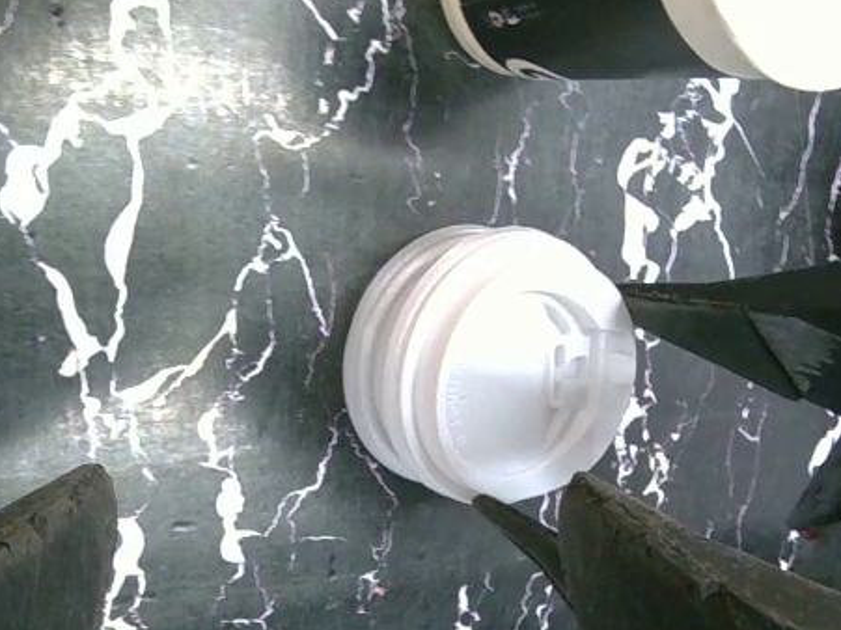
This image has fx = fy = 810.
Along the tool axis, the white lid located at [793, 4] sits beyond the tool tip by 8.7 cm.
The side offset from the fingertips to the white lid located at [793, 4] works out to 9.6 cm right.
